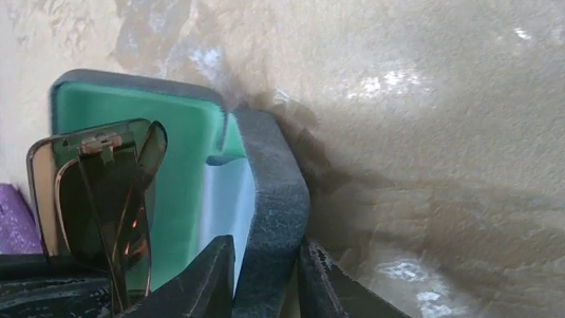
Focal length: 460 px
(1) How far do I shift left or right to line up with the purple glittery strip, in mm? Use a full sentence.
Solution: The lateral offset of the purple glittery strip from the gripper fingertips is 247 mm left.
(2) Camera distance of the purple glittery strip, in mm? Use a full sentence.
Solution: The range from the camera to the purple glittery strip is 443 mm.
